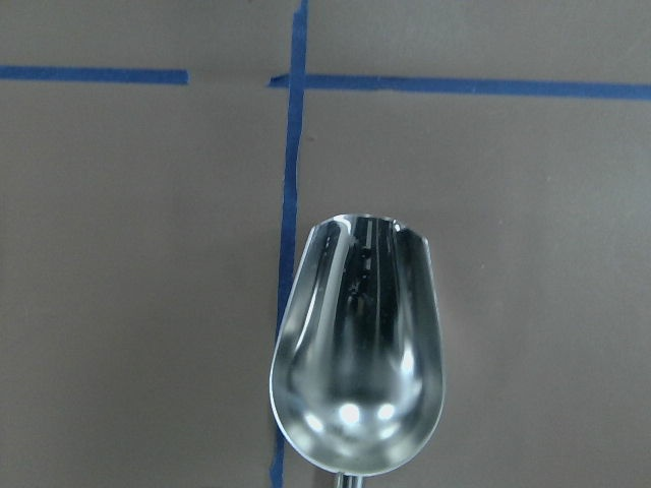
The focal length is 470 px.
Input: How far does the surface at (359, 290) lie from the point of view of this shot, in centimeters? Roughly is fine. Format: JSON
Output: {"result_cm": 28}
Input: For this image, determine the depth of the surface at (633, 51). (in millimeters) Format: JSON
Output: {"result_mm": 297}
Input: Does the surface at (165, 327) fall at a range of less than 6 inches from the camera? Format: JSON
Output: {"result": false}
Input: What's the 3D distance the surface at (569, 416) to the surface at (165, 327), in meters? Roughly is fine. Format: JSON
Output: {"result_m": 0.27}
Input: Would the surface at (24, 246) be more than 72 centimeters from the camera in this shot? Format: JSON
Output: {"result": false}
